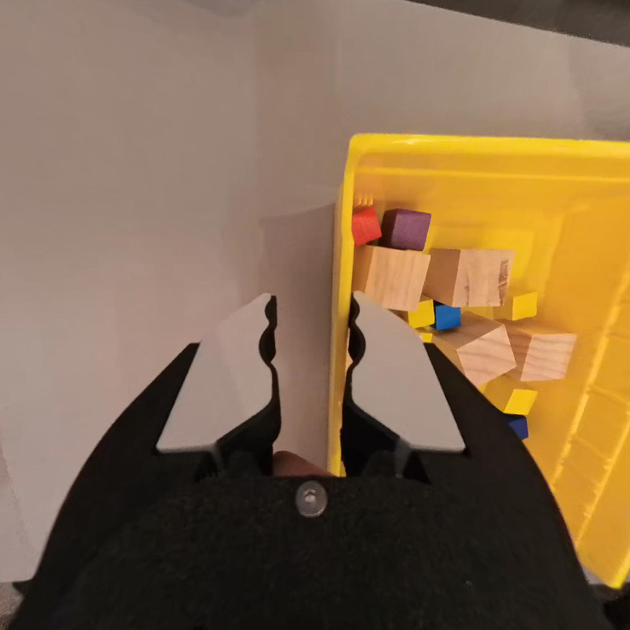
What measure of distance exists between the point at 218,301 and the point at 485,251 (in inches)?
7.55

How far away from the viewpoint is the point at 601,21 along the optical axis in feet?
0.58

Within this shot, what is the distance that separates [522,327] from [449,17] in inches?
8.53

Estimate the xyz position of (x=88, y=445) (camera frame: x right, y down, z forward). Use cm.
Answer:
(-19.8, 11.5, 23.1)

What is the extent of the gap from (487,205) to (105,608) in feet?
0.77

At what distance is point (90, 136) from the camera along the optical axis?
0.17 m

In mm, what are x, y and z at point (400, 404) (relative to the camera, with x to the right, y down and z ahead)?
(23, 24, 71)

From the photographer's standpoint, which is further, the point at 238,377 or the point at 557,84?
the point at 557,84

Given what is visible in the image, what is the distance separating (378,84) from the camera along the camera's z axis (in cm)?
17.5

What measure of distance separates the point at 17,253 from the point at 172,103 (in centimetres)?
14.8

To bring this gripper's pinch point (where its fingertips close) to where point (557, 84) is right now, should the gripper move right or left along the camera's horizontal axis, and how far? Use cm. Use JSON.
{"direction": "right", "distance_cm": 17.1}

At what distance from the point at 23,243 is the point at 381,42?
0.27 metres

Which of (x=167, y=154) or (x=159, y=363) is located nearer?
(x=167, y=154)

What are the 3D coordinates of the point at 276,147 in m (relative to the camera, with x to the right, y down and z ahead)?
(-0.026, -0.114, 0.180)

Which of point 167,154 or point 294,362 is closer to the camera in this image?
point 167,154

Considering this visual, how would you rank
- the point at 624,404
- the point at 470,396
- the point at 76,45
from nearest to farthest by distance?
the point at 470,396 → the point at 76,45 → the point at 624,404

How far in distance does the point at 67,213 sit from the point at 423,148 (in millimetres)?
223

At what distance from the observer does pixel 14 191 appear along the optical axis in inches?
6.78

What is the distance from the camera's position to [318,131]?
17.9 cm

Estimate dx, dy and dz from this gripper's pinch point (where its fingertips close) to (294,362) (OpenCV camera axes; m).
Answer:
(-0.017, 0.051, 0.085)

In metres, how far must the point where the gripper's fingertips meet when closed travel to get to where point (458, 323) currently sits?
0.13

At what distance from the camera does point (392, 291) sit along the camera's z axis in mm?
171

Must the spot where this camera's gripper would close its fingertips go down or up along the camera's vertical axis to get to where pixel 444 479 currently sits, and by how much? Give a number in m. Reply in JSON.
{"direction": "down", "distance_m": 0.044}

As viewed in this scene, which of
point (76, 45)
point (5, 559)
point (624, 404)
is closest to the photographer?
point (76, 45)

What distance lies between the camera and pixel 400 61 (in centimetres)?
17.2

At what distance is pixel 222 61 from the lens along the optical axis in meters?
0.16

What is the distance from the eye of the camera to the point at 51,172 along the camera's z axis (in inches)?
6.74
